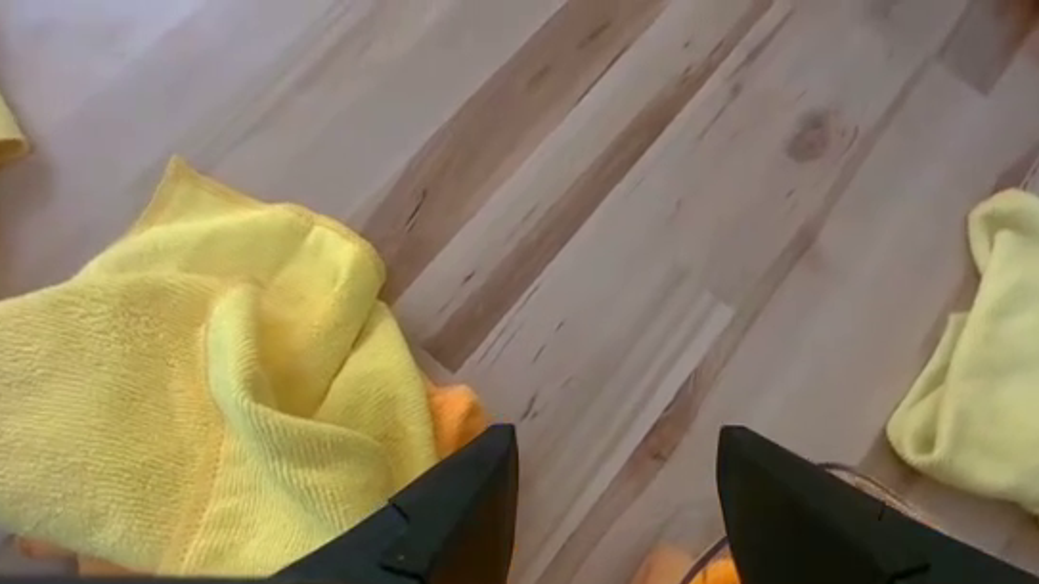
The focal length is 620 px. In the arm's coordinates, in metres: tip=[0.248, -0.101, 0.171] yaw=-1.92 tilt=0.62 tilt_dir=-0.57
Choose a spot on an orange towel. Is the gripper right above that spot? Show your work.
Orange towel: pixel (460, 420)
Spot straight below the gripper: (533, 490)
Error right in the picture ≈ -0.034 m
Error up in the picture ≈ 0.028 m
Picture right, in the arm's axes = (cos(yaw), sin(yaw)) = (cos(-1.92), sin(-1.92)) = (-0.342, -0.940)
Picture up, in the arm's axes = (-sin(yaw), cos(yaw)) = (0.940, -0.342)
Move = error right * picture right + error up * picture up = -0.034 * (-0.342, -0.940) + 0.028 * (0.940, -0.342) = (0.038, 0.022) m
Goal = tip + move = (0.248, -0.101) + (0.038, 0.022) = (0.286, -0.079) m
Length of the move = sqrt(0.038^2 + 0.022^2) = 0.044 m
Lined up (within 0.02 m)? 0.044 >= 0.02, so no
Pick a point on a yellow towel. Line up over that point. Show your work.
Yellow towel: pixel (1030, 418)
Spot straight below the gripper: (533, 490)
Error right in the picture ≈ 0.230 m
Error up in the picture ≈ 0.032 m
Picture right, in the arm's axes = (cos(yaw), sin(yaw)) = (cos(-1.92), sin(-1.92)) = (-0.342, -0.940)
Picture up, in the arm's axes = (-sin(yaw), cos(yaw)) = (0.940, -0.342)
Move = error right * picture right + error up * picture up = 0.230 * (-0.342, -0.940) + 0.032 * (0.940, -0.342) = (-0.049, -0.227) m
Goal = tip + move = (0.248, -0.101) + (-0.049, -0.227) = (0.199, -0.328) m
Length of the move = sqrt((-0.049)^2 + (-0.227)^2) = 0.232 m
Lined up already (within 0.02 m)? 0.232 >= 0.02, so no
